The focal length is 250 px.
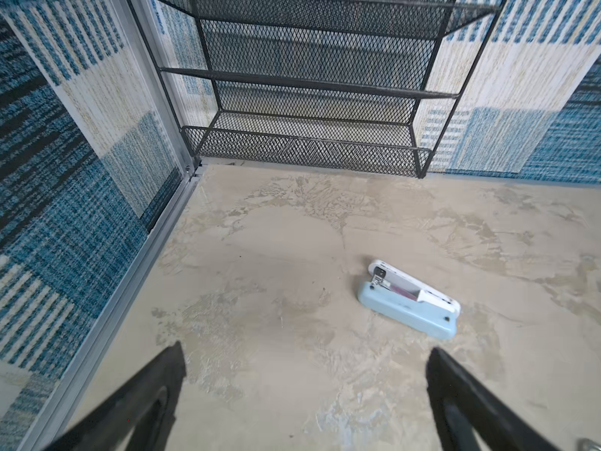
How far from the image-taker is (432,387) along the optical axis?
0.091 meters

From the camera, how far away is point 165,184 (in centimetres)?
47.2

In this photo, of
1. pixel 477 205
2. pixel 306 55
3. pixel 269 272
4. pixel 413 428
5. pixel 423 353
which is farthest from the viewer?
pixel 477 205

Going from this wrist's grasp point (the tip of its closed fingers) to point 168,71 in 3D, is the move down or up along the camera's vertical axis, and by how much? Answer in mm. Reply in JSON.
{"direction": "up", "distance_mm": 208}

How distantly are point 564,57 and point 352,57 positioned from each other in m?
0.292

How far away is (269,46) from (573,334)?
0.510m

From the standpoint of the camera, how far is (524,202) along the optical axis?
40.6cm

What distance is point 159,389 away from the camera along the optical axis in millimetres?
82

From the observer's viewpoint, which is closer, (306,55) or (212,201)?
(306,55)

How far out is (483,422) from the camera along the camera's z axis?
0.065 meters

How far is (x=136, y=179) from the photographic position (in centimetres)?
40.2

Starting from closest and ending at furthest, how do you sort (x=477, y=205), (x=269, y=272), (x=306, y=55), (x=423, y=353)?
1. (x=423, y=353)
2. (x=269, y=272)
3. (x=306, y=55)
4. (x=477, y=205)

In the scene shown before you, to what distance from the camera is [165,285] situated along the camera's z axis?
32.7 cm

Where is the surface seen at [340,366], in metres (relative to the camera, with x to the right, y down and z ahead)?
(0.041, 0.136, 0.266)

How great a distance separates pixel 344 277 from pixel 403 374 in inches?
4.58

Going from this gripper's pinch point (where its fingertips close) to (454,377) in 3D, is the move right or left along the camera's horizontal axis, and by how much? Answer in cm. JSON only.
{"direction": "right", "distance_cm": 4.6}

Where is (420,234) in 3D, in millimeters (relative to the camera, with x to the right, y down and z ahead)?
(175, 12, 369)

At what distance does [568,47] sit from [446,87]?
15.0cm

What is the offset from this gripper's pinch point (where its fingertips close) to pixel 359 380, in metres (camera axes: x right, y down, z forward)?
(0.059, 0.098, 0.162)

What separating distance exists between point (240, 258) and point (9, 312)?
8.88 inches

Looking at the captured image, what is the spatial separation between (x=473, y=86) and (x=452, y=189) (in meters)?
0.150

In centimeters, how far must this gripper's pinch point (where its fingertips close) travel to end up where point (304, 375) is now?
19.2

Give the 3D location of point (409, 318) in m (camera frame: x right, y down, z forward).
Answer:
(0.118, 0.095, 0.277)

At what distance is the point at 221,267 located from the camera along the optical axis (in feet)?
1.123

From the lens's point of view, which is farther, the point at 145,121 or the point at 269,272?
the point at 145,121

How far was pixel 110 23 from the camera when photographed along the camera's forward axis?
0.331m

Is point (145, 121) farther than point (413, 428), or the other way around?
point (145, 121)
